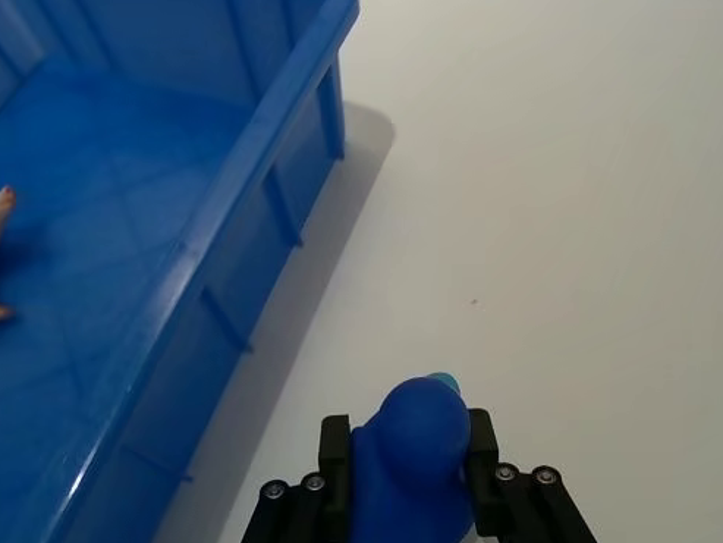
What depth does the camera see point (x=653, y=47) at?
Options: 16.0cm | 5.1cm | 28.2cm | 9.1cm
28.2cm
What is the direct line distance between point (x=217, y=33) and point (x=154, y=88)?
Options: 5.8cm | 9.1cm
5.8cm
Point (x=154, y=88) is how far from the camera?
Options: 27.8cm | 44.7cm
27.8cm
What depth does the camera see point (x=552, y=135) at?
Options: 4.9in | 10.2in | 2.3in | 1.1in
10.2in
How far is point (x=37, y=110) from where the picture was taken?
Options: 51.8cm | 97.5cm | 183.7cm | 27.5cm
27.5cm
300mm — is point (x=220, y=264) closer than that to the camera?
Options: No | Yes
Yes
